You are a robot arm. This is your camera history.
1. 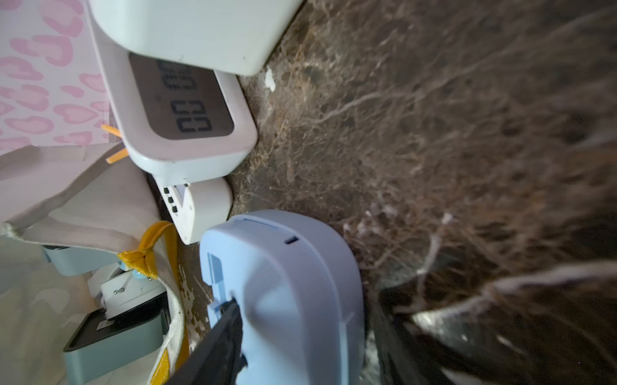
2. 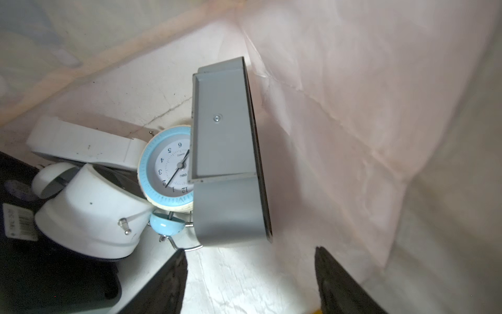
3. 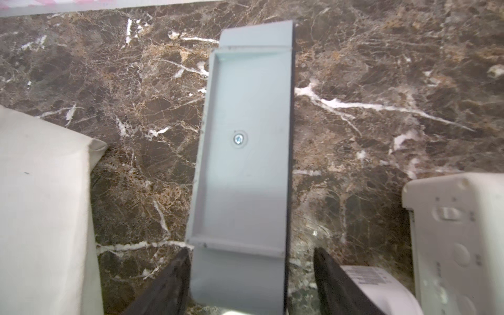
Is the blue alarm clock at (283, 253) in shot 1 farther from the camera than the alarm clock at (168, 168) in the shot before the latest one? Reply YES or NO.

NO

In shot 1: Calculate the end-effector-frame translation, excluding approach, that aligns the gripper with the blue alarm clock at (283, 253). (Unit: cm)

Left by 0.9 cm; up by 3.0 cm

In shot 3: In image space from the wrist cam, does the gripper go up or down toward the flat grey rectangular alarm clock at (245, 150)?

Up

